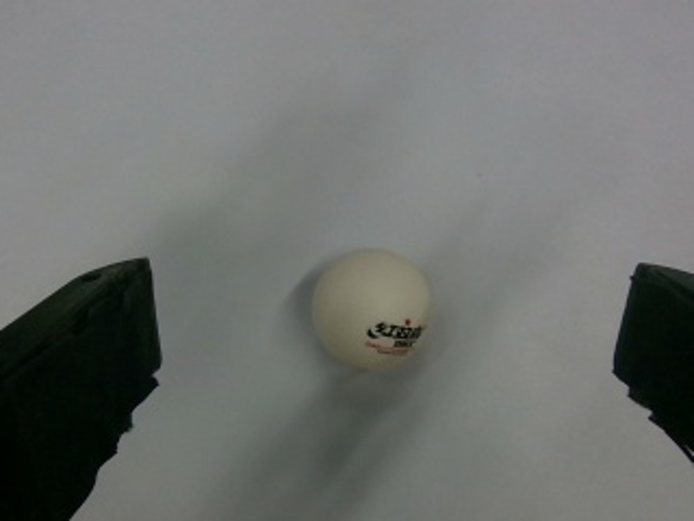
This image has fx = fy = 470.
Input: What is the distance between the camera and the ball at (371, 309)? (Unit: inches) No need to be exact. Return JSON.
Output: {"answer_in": 6}
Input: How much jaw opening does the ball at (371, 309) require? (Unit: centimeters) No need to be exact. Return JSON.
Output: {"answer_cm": 4}
